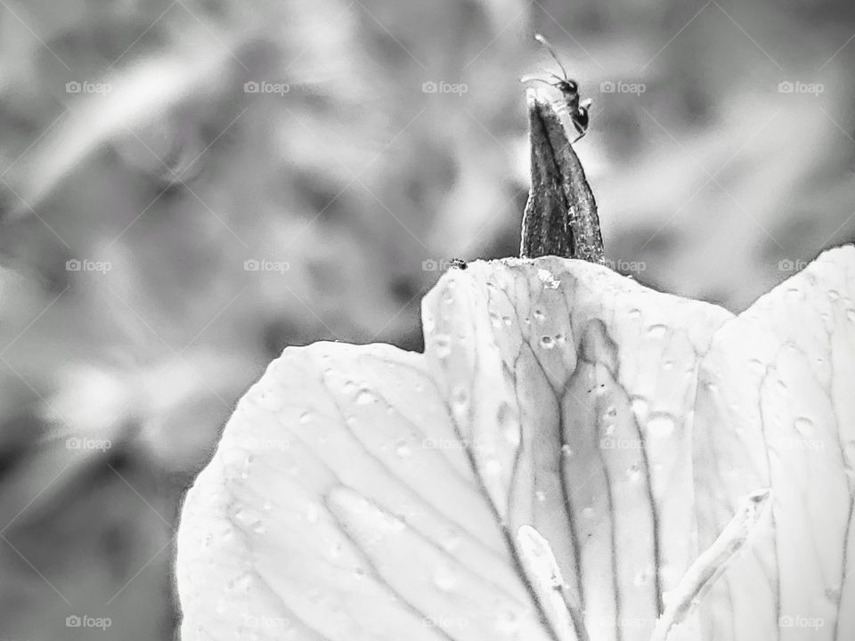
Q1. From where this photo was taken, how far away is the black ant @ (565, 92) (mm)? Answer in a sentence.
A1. It's 107mm away.

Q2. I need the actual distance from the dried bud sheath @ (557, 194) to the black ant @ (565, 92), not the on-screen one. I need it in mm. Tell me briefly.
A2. Estimated: 21mm.

